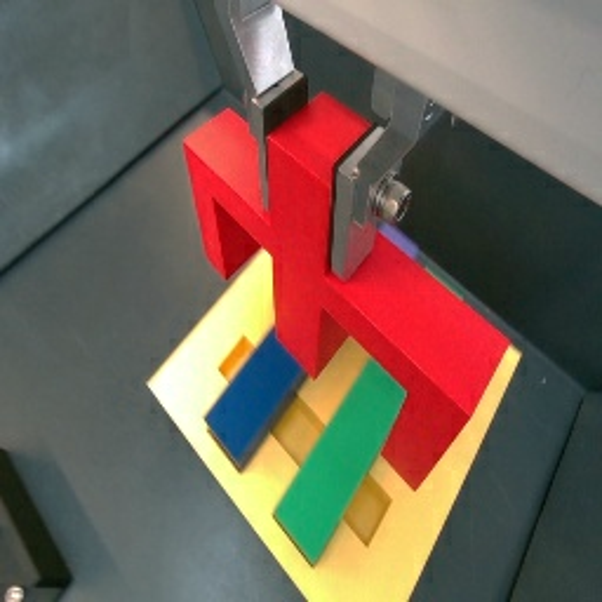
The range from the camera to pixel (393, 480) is 28 centimetres.
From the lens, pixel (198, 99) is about 52 centimetres away.
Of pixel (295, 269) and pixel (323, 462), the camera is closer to pixel (295, 269).
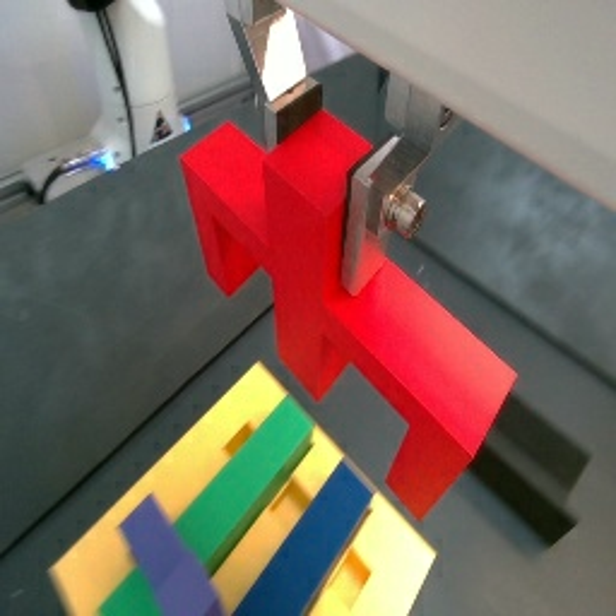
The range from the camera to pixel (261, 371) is 42 centimetres.
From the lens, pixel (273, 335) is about 52 centimetres away.
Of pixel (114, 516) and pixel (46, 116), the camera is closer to pixel (114, 516).
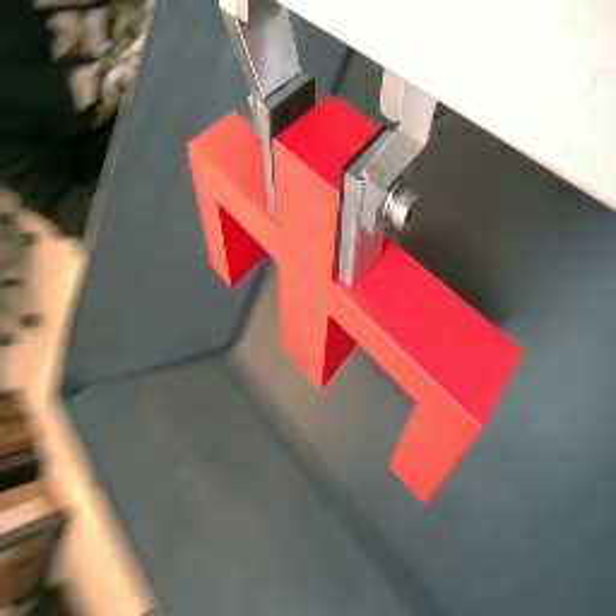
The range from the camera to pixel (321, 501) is 46 centimetres.
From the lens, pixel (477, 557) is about 37 centimetres away.
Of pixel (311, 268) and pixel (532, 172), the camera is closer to pixel (311, 268).
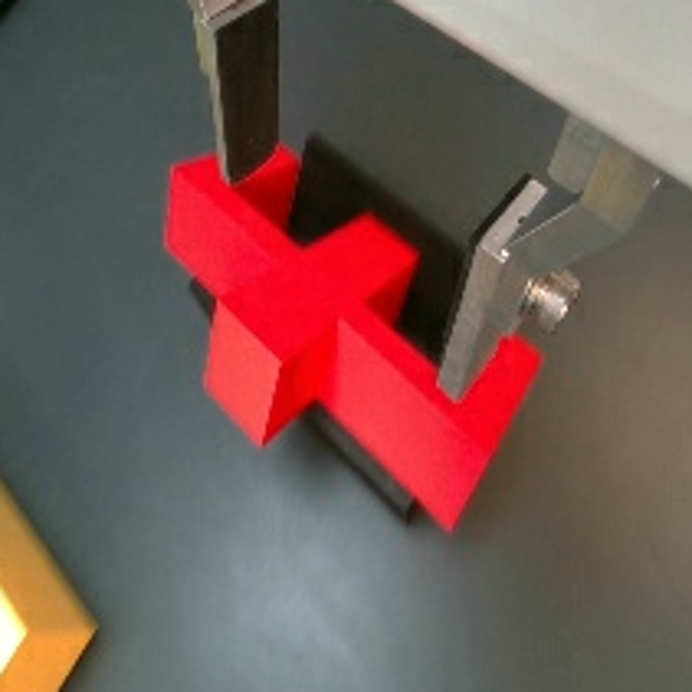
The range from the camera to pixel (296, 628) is 23 centimetres.
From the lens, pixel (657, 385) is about 24 centimetres away.
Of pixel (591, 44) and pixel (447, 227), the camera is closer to pixel (591, 44).
